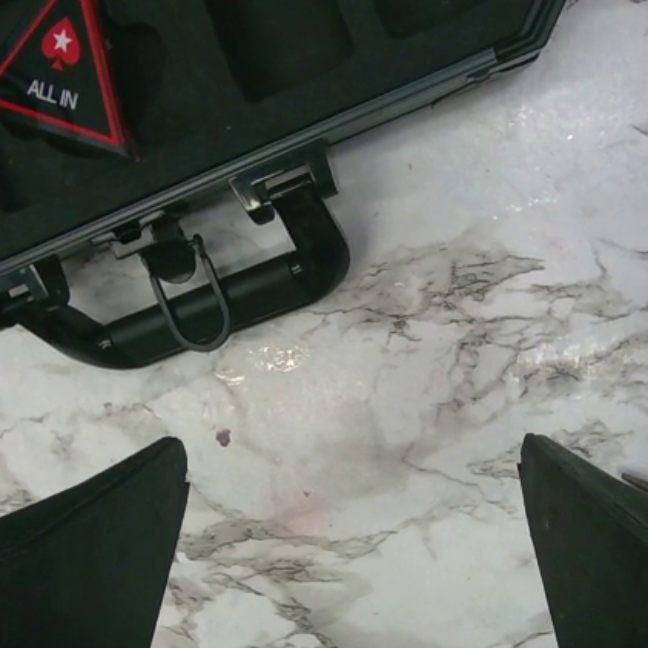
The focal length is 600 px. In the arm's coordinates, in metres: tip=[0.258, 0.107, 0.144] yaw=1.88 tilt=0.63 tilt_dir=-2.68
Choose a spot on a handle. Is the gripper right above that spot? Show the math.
Handle: pixel (301, 277)
Spot straight below the gripper: (396, 345)
Offset right in the image ≈ -0.037 m
Offset up in the image ≈ 0.034 m
Image right, in the arm's axes = (cos(yaw), sin(yaw)) = (cos(1.88), sin(1.88)) = (-0.304, 0.953)
Image up, in the arm's axes = (-sin(yaw), cos(yaw)) = (-0.953, -0.304)
Move = offset right × image right + offset up × image up = -0.037 × (-0.304, 0.953) + 0.034 × (-0.953, -0.304) = (-0.021, -0.046) m
Target = tip + move = (0.258, 0.107) + (-0.021, -0.046) = (0.237, 0.061) m
Length of the move = √((-0.021)² + (-0.046)²) = 0.051 m
Lined up (within 0.02 m)? 0.051 ≥ 0.02, so no
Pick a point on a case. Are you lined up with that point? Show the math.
Case: pixel (240, 91)
Spot straight below the gripper: (396, 345)
Offset right in the image ≈ -0.048 m
Offset up in the image ≈ 0.099 m
Image right, in the arm's axes = (cos(yaw), sin(yaw)) = (cos(1.88), sin(1.88)) = (-0.304, 0.953)
Image up, in the arm's axes = (-sin(yaw), cos(yaw)) = (-0.953, -0.304)
Move = offset right × image right + offset up × image up = -0.048 × (-0.304, 0.953) + 0.099 × (-0.953, -0.304) = (-0.080, -0.076) m
Target = tip + move = (0.258, 0.107) + (-0.080, -0.076) = (0.178, 0.031) m
Length of the move = √((-0.080)² + (-0.076)²) = 0.110 m
Lined up (within 0.02 m)? 0.110 ≥ 0.02, so no
